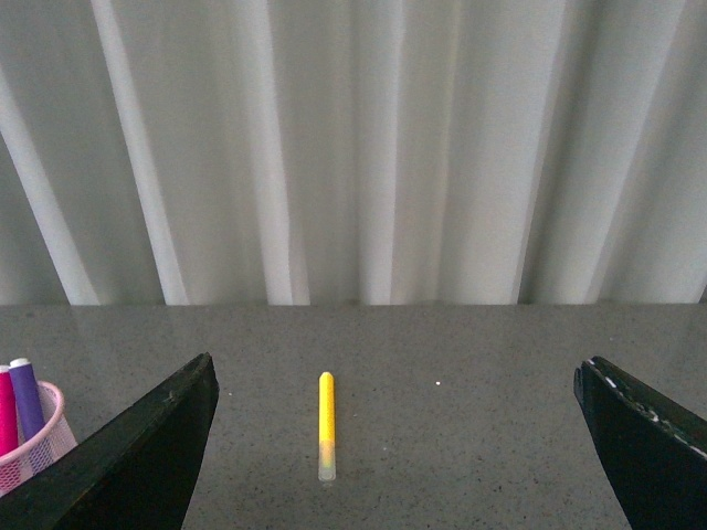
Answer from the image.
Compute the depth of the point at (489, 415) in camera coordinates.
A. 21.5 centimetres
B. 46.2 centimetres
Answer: B.
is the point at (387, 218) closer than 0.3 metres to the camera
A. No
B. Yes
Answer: A.
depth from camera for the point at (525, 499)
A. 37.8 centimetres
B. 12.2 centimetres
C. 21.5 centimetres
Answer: A.
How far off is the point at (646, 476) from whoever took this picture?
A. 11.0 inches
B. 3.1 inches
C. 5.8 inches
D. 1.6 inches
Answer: B.
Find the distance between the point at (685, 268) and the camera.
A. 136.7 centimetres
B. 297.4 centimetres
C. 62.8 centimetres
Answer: C.
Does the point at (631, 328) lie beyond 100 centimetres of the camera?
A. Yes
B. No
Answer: B.
